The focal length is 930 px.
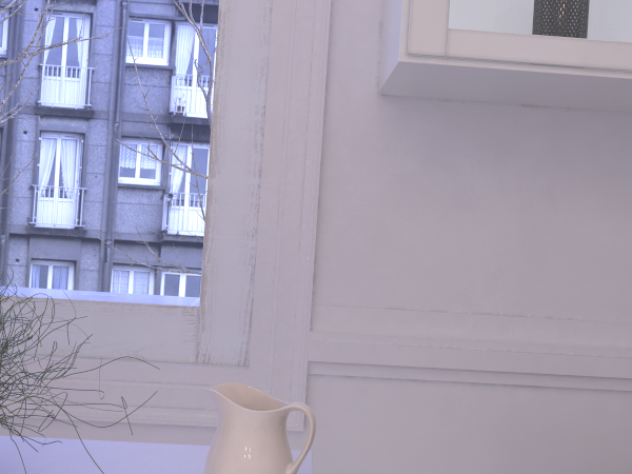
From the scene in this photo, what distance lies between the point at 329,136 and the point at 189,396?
56 cm

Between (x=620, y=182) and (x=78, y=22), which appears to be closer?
(x=620, y=182)

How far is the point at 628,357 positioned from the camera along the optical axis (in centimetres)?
178

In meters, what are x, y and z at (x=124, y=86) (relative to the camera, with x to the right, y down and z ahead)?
(-1.03, -0.81, 5.09)

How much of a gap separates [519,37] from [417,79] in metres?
0.22

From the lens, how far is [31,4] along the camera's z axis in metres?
5.07

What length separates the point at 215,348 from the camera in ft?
5.98

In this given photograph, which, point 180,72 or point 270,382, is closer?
point 270,382

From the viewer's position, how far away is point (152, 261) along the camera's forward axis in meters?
5.11

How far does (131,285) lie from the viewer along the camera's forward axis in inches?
201

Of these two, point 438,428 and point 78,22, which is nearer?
point 438,428

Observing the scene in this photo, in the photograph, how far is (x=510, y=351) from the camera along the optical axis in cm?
177

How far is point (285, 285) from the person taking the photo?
1.78 m

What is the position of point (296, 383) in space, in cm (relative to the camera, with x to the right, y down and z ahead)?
(-4, 28, 178)

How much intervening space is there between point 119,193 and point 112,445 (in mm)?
3741

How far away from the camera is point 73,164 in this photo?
5093mm

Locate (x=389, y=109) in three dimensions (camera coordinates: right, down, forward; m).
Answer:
(0.14, -0.25, 1.78)

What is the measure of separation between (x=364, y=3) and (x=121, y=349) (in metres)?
0.81

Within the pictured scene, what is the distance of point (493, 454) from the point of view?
1.80 meters

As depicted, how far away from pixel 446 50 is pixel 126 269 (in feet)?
13.0

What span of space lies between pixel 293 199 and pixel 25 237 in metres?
3.66
